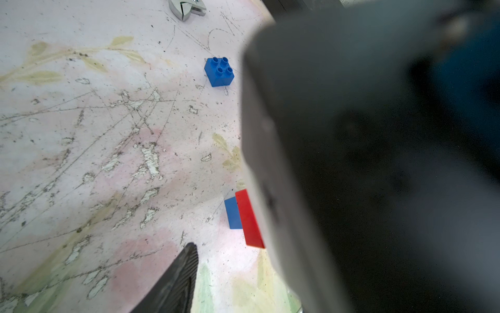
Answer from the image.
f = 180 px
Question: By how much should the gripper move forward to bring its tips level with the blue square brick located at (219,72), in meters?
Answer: 0.200

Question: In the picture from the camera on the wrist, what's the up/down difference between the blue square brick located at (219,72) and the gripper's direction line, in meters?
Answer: up by 0.071

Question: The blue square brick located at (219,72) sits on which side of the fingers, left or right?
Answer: left

